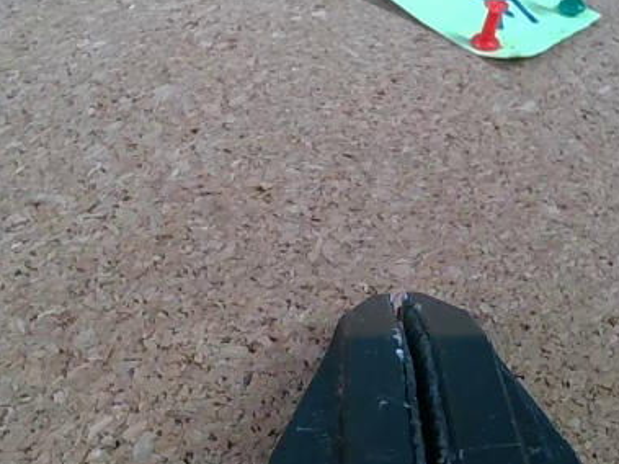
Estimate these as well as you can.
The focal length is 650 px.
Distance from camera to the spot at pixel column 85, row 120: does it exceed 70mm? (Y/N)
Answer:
Y.
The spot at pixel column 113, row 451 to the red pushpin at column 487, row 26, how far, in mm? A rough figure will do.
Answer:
142
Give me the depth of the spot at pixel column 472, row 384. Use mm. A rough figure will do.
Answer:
72
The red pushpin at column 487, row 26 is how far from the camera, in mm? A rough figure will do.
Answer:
174
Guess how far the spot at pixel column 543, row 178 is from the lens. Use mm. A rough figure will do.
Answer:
137
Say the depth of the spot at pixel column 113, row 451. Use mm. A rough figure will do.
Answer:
90
